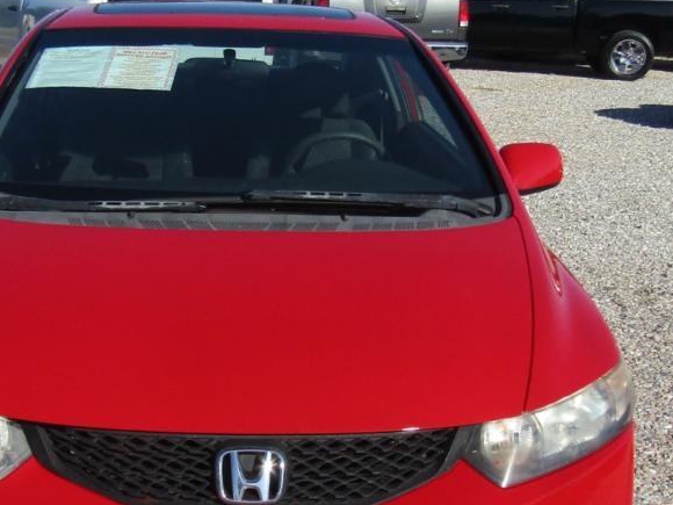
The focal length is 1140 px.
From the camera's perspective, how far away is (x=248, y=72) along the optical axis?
146 inches

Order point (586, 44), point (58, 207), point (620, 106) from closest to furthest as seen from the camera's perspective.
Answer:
point (58, 207) < point (620, 106) < point (586, 44)

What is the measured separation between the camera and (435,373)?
247cm

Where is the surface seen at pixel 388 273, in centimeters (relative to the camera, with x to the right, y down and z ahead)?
(12, 5, 283)

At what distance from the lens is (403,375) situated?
2451 mm

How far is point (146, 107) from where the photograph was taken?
3.53 metres

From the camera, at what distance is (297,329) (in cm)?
256

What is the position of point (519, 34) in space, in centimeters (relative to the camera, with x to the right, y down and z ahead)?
(298, -358, 1943)

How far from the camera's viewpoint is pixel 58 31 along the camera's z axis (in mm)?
3799

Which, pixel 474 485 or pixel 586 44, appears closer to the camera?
pixel 474 485

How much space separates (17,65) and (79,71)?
0.67ft

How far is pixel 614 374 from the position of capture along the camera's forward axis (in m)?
2.74

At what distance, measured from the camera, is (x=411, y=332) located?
8.49 ft

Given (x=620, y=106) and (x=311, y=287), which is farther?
(x=620, y=106)

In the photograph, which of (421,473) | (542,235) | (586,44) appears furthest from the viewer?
(586,44)

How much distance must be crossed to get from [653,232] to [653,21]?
11131mm

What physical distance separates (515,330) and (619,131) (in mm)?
10696

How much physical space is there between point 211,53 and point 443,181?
3.01 feet

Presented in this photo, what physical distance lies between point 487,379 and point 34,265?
1.12 metres

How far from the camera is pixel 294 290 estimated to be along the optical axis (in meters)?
2.71

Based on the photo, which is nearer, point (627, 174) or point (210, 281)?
point (210, 281)

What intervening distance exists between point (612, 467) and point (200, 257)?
3.56 feet

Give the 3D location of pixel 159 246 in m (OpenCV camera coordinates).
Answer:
(-0.45, -0.01, 2.87)
